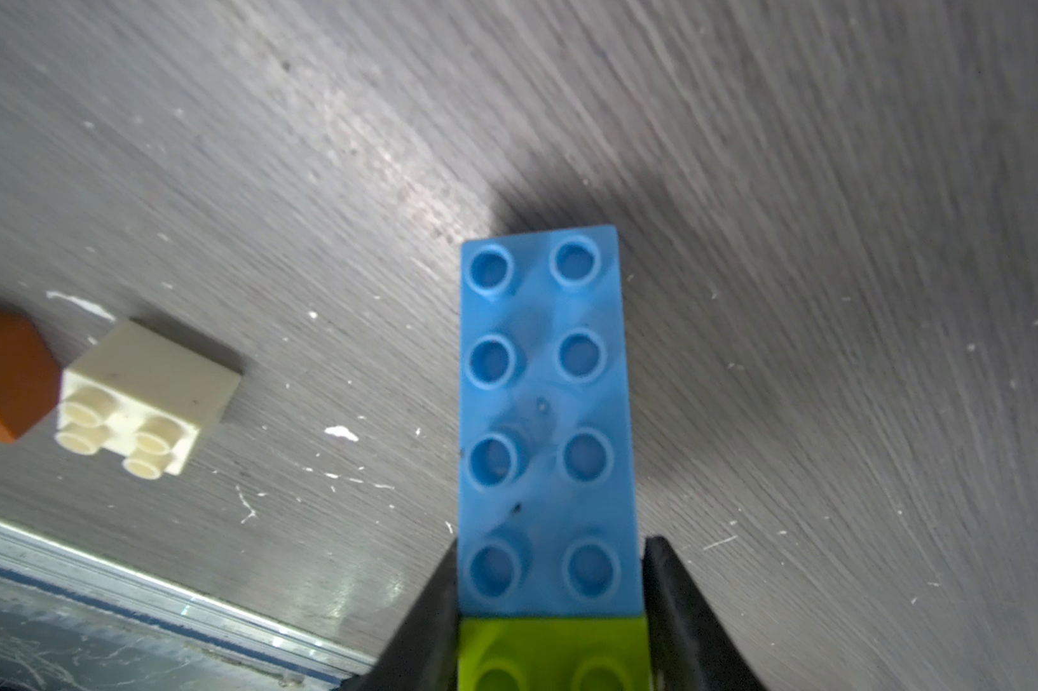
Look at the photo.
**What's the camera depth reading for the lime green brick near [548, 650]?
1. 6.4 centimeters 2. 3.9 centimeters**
1

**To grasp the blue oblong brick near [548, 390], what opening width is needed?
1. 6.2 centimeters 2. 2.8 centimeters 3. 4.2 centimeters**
2

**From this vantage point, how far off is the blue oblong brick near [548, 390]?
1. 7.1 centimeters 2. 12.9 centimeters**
1

